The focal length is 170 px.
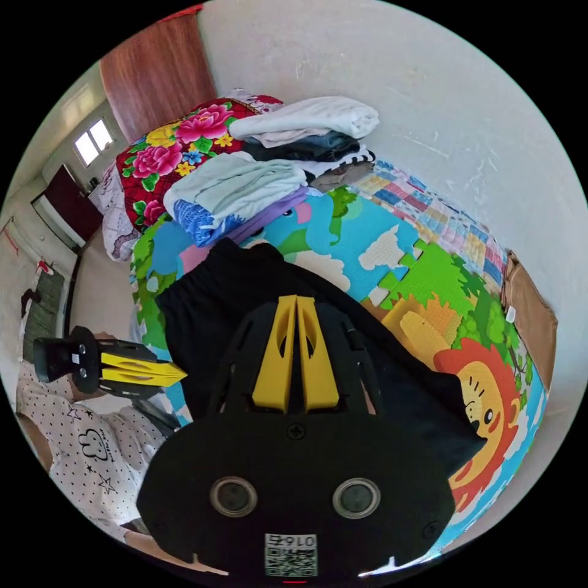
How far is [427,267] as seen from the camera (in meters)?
0.341

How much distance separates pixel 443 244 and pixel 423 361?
35.5 cm

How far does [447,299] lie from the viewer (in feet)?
0.986

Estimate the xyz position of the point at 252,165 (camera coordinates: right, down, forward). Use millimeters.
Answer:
(-101, -314, 329)

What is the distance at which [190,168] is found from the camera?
51.5cm

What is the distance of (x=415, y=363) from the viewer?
23.3cm

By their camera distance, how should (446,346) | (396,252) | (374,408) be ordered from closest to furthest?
(374,408)
(446,346)
(396,252)

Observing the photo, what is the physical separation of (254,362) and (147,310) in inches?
19.74

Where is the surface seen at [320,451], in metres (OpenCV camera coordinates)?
(0.008, 0.046, 0.039)

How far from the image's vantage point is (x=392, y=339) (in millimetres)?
259

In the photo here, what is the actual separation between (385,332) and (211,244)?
399 mm

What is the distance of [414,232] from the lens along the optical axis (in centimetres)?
39.7

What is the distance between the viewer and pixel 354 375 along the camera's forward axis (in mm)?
66

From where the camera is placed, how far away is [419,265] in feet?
1.135

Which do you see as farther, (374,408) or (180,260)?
(180,260)

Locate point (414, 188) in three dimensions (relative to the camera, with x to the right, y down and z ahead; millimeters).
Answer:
(483, -448, 515)

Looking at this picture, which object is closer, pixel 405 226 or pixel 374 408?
pixel 374 408

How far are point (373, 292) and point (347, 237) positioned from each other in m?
0.159

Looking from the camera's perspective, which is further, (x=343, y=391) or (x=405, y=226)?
(x=405, y=226)

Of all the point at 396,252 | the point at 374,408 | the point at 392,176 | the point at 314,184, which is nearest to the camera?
the point at 374,408

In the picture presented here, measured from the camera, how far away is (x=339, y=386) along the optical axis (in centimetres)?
6.3

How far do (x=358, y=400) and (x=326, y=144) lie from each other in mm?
564

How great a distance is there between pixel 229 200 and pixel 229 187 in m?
0.039
